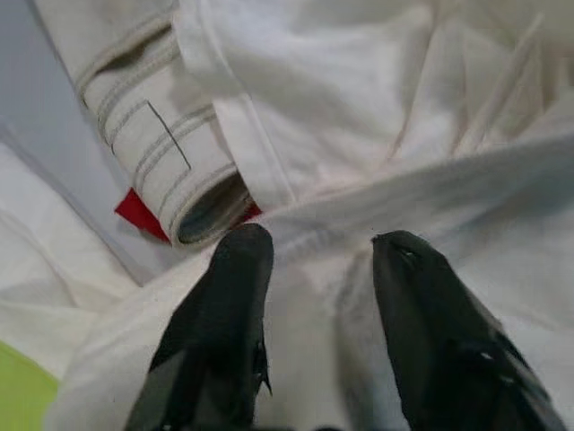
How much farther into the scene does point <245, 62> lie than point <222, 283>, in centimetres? 5.6cm.
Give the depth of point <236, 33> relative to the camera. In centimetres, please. 12.7cm.
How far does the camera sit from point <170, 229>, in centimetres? 14.4cm.
